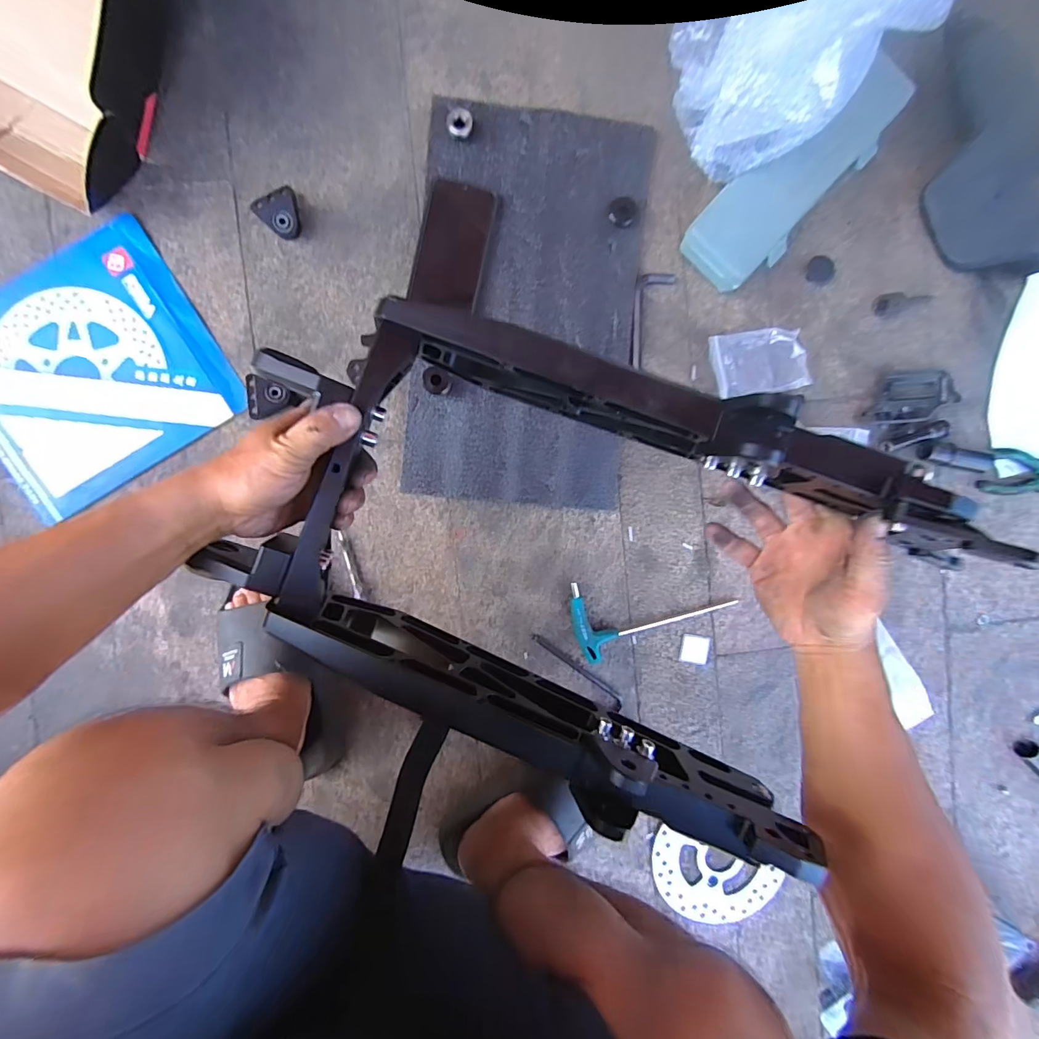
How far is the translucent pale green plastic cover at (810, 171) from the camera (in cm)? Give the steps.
Endpoints: (902, 71), (701, 274)
True span ≈ 31.7 cm
Apparent span = sqrt((902 - 701)^2 + (274 - 71)^2) = 286 px
Focal length ≈ 470 px
Distance from the camera = focal length * true span / apparent span = 470 * 31.7 / 286 = 52.1 cm
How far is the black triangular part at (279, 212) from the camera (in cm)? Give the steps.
Endpoints: (270, 192), (293, 240)
True span ≈ 5.9 cm
Apparent span = sqrt((293 - 270)^2 + (240 - 192)^2) = 53 px
Distance from the camera = focal length * true span / apparent span = 470 * 5.9 / 53 = 52.3 cm
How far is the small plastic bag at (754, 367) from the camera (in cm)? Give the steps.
Endpoints: (710, 363), (807, 357)
True span ≈ 11.6 cm
Apparent span = sqrt((807 - 710)^2 + (363 - 357)^2) = 97 px
Distance from the camera = focal length * true span / apparent span = 470 * 11.6 / 97 = 56.2 cm
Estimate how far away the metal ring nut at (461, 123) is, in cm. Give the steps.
Endpoints: (459, 106), (459, 141)
True span ≈ 3.9 cm
Apparent span = 141 - 106 = 35 px
Distance from the camera = focal length * true span / apparent span = 470 * 3.9 / 35 = 52.4 cm
